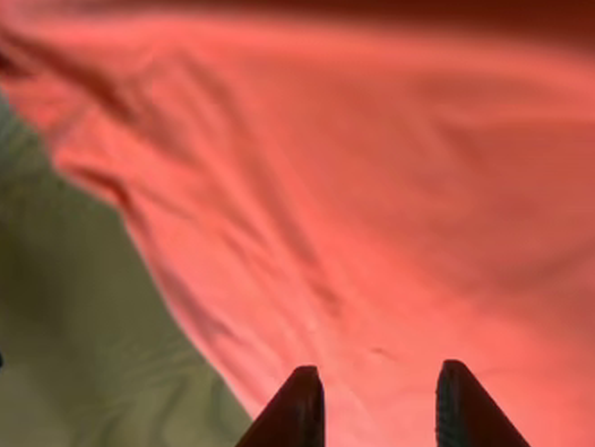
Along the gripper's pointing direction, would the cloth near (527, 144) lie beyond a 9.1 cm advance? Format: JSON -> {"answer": true}
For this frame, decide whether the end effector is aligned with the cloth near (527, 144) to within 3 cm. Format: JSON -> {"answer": false}
